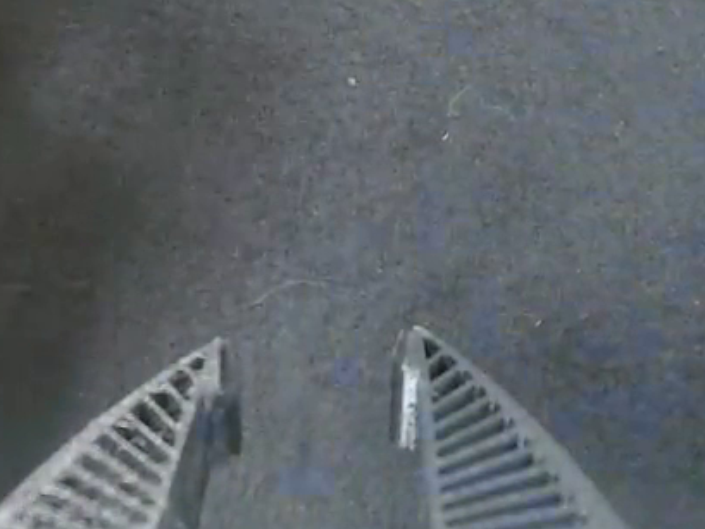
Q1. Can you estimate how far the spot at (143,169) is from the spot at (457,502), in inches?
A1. About 5.0in.

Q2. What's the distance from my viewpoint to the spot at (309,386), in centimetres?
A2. The camera is 17.7cm from the spot at (309,386).

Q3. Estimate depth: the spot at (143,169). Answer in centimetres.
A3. Maybe 19.3cm.

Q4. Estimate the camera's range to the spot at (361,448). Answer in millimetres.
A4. It's about 174mm away.

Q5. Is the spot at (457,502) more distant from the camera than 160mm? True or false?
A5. false

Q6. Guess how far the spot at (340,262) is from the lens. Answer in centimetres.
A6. 18.7cm.

